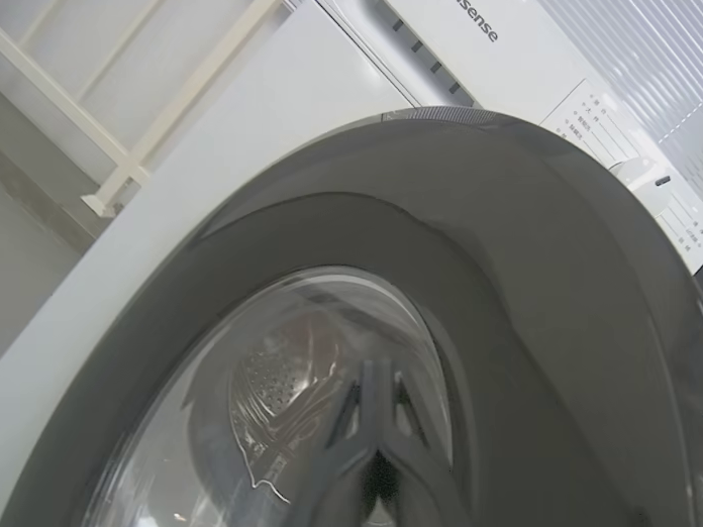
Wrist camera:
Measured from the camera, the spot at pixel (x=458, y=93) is 40.4 centimetres away.
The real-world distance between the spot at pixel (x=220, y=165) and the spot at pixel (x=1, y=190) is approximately 98.9 centimetres.
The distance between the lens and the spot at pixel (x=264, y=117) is 40.1 centimetres.
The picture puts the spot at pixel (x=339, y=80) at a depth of 39.8 centimetres.
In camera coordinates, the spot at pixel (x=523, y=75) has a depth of 39.5 centimetres.
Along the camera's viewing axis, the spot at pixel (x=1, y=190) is 112.5 centimetres out.
